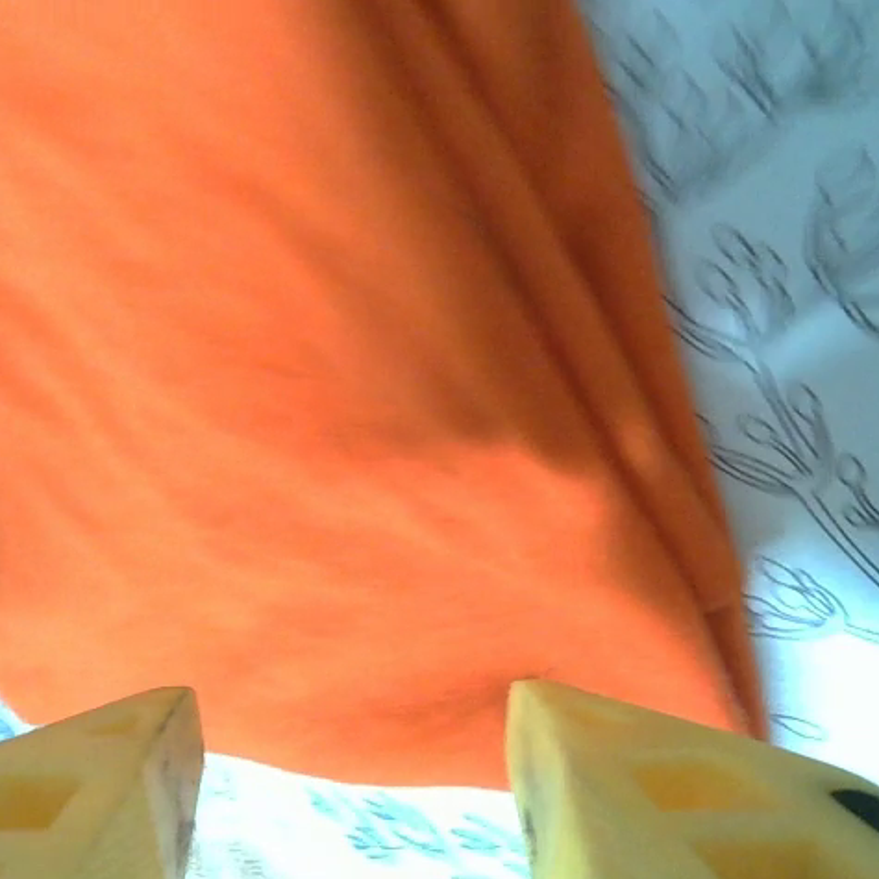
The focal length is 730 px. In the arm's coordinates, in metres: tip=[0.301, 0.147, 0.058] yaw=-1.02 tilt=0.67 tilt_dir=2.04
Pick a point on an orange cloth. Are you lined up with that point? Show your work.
Orange cloth: at (232, 330)
Spot straight below the gripper: (492, 585)
Offset right in the picture ≈ -0.054 m
Offset up in the picture ≈ 0.037 m
Picture right, in the arm's axes = (cos(yaw), sin(yaw)) = (cos(-1.02), sin(-1.02)) = (0.523, -0.852)
Picture up, in the arm's axes = (-sin(yaw), cos(yaw)) = (0.852, 0.523)
Move = offset right × picture right + offset up × picture up = -0.054 × (0.523, -0.852) + 0.037 × (0.852, 0.523) = (0.003, 0.065) m
Goal = tip + move = (0.301, 0.147) + (0.003, 0.065) = (0.304, 0.212) m
Length of the move = √(0.003² + 0.065²) = 0.065 m
Lined up (within 0.02 m)? 0.065 ≥ 0.02, so no
